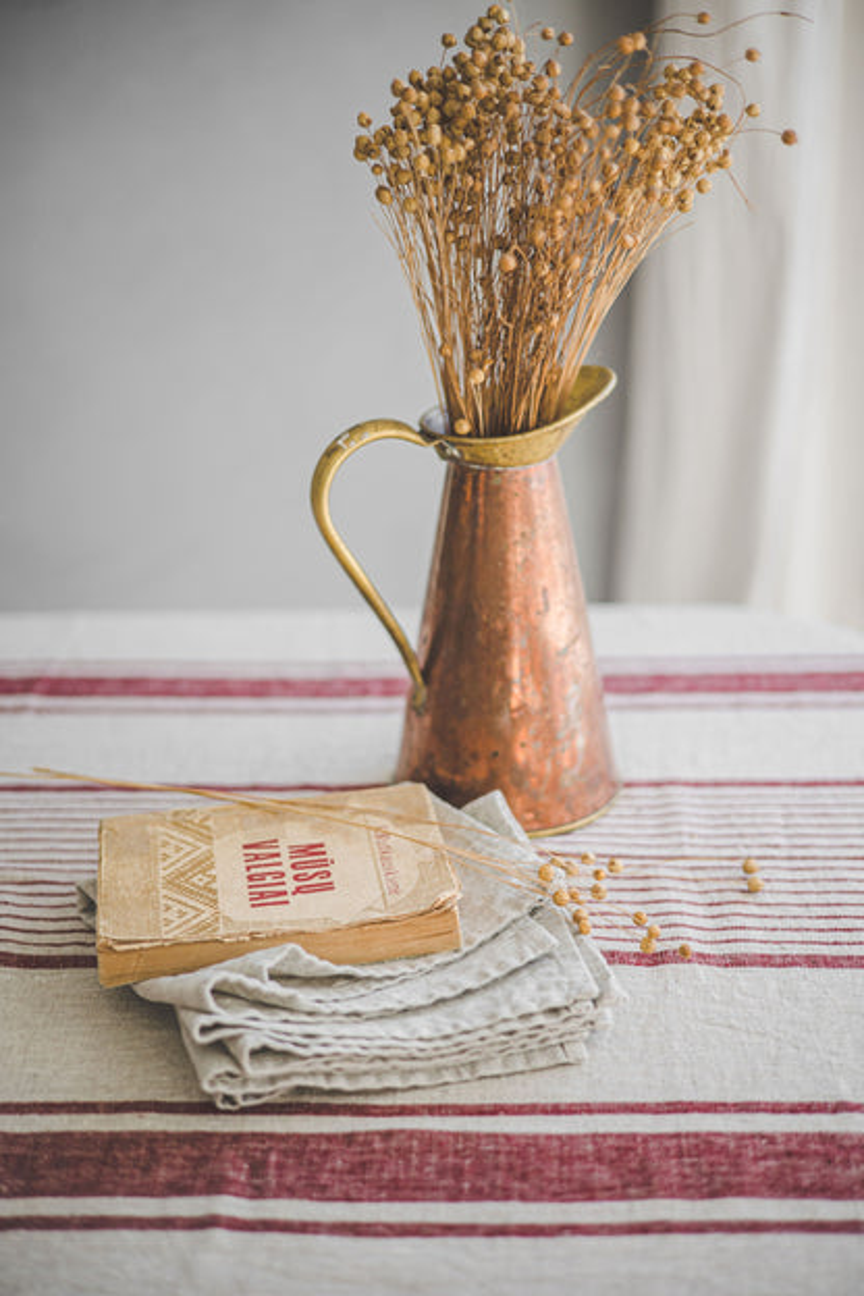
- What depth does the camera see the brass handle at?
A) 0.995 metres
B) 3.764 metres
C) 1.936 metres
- A
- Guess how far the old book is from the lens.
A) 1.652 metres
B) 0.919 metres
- B
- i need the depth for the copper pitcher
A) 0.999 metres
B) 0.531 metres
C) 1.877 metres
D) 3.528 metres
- A
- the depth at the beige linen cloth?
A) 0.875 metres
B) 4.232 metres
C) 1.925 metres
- A
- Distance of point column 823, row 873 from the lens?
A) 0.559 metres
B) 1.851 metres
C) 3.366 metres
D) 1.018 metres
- D
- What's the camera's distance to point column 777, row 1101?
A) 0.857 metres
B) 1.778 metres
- A
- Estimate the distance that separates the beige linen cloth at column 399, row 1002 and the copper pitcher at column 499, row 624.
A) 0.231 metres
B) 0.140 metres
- A
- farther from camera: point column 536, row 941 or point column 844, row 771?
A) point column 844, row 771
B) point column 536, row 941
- A
